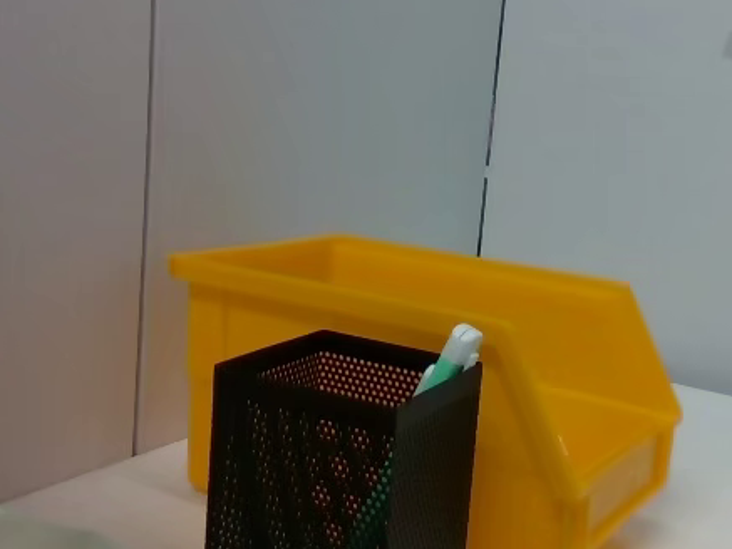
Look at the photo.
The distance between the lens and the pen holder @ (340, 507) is 335 mm.
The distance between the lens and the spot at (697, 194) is 798 mm.
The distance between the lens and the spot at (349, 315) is 440 mm.
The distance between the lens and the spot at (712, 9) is 780 mm.
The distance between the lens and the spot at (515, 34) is 853 mm.
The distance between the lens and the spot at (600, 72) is 824 mm.
